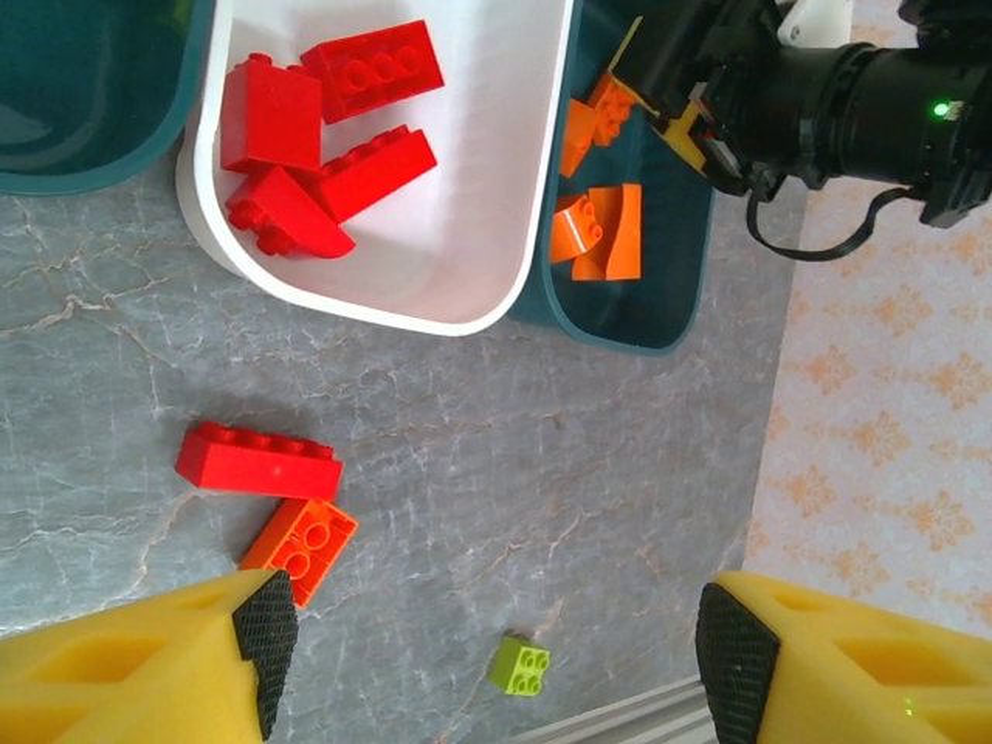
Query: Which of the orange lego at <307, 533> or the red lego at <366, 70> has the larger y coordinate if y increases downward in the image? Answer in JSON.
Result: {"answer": "the orange lego"}
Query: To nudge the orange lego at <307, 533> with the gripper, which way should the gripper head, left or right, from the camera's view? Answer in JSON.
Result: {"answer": "left"}
